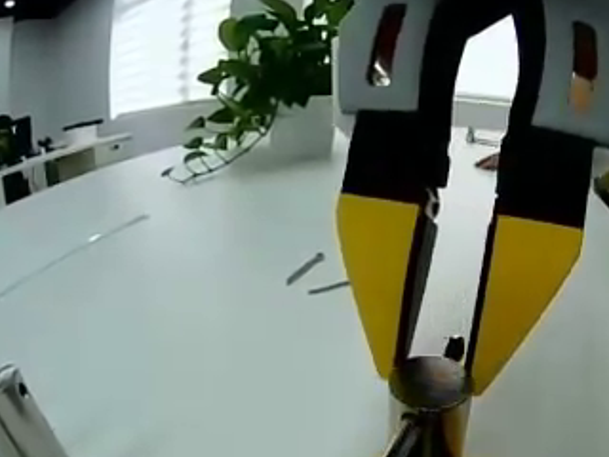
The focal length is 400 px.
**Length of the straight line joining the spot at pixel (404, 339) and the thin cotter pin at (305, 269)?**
0.209 m

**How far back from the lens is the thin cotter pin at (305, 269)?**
0.299 m

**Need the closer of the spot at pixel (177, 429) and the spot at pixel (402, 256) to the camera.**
The spot at pixel (402, 256)

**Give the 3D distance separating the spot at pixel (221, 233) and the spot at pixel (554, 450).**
0.343 m

